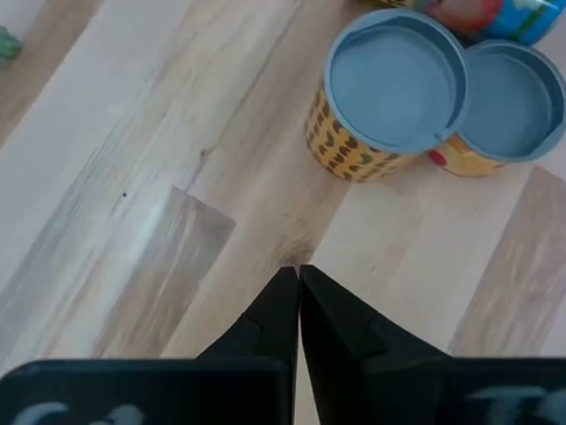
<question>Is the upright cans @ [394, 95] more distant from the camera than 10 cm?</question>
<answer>yes</answer>
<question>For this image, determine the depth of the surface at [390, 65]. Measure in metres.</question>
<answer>0.163</answer>
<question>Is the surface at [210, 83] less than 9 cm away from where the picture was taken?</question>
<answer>no</answer>
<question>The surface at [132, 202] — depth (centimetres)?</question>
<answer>20.1</answer>
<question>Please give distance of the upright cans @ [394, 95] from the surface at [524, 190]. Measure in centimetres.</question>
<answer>11.8</answer>
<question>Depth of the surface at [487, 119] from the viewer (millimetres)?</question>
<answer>194</answer>
